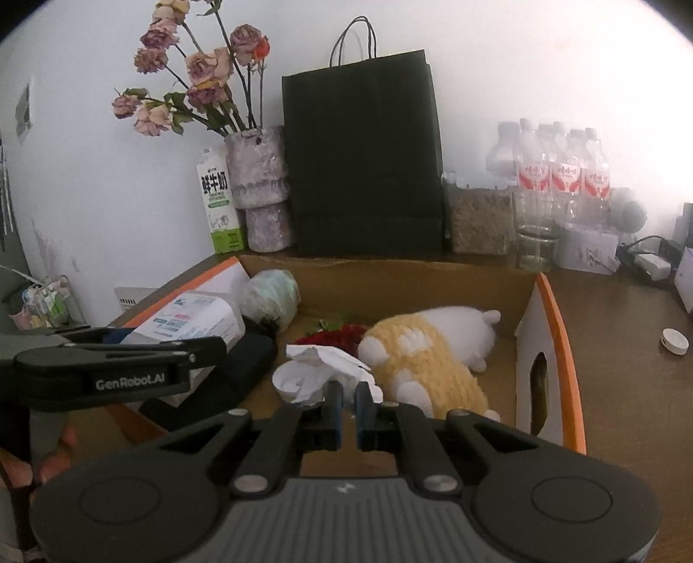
Could you tell me how far apart the spot at pixel <331, 63> and the spot at pixel <474, 124> really are? Use a full sentence.

Taking depth into account, the spot at pixel <331, 63> and the spot at pixel <474, 124> are 29.2 cm apart.

Could you tell me how far apart the spot at pixel <461, 71> and the spot at pixel <503, 486> really are? Use a full sentence.

Taking depth into account, the spot at pixel <461, 71> and the spot at pixel <503, 486> are 61.3 cm apart.

Could you tell me how far apart the spot at pixel <312, 341> and the spot at pixel <417, 90> really are? Use a full sentence.

Taking depth into account, the spot at pixel <312, 341> and the spot at pixel <417, 90> are 38.7 cm apart.

I'd like the distance from the camera to the spot at pixel <503, 486>. Use a full sentence.

The camera sees the spot at pixel <503, 486> at a depth of 5.1 cm.

For the spot at pixel <312, 341> and the spot at pixel <417, 90>, which is farther from the camera? Use a full sentence.

Between the spot at pixel <312, 341> and the spot at pixel <417, 90>, the object deeper in the scene is the spot at pixel <417, 90>.

